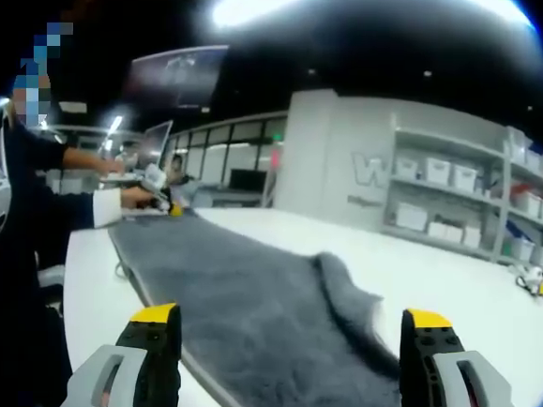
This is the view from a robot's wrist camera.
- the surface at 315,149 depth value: 9.3 ft
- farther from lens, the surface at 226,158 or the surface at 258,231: the surface at 226,158
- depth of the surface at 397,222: 6.4 ft
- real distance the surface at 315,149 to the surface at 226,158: 8.4 ft
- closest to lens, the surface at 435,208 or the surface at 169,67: the surface at 169,67
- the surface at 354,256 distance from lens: 1.6 ft
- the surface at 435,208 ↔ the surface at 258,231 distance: 8.3 ft
